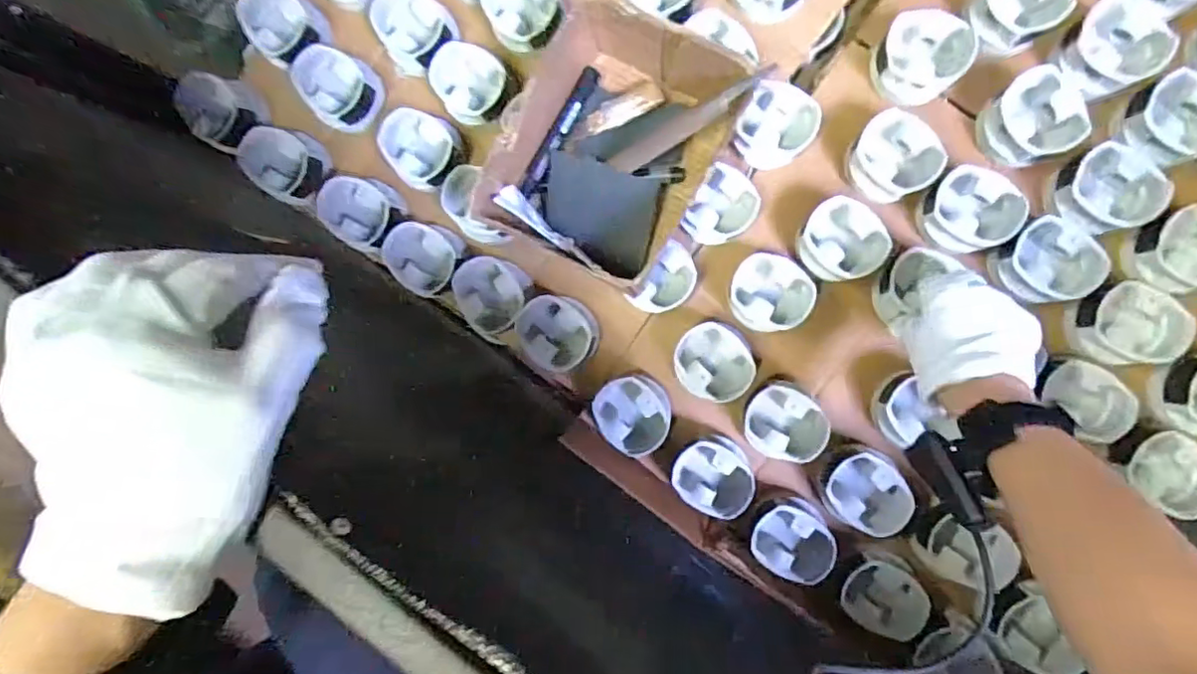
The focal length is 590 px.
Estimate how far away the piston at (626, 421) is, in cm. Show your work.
Opposite edges: (633, 374), (633, 458)
Physical size ~ 8.5 cm
Size in pixels = 458 - 374 = 84 px
Depth = focal length * physical size / size in pixels = 590 * 8.5 / 84 = 59.7 cm
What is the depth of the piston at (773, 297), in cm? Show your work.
Opposite edges: (729, 292), (817, 292)
Physical size ~ 8.6 cm
Size in pixels = 817 - 729 = 88 px
Depth = focal length * physical size / size in pixels = 590 * 8.6 / 88 = 57.7 cm
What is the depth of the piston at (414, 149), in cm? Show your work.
Opposite edges: (387, 114), (446, 175)
Physical size ~ 9.0 cm
Size in pixels = sqrt((446 - 387)**2 + (175 - 114)**2) = 85 px
Depth = focal length * physical size / size in pixels = 590 * 9.0 / 85 = 62.5 cm
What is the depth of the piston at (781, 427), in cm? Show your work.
Opposite edges: (742, 425), (830, 425)
Physical size ~ 8.5 cm
Size in pixels = 830 - 742 = 88 px
Depth = focal length * physical size / size in pixels = 590 * 8.5 / 88 = 57.0 cm
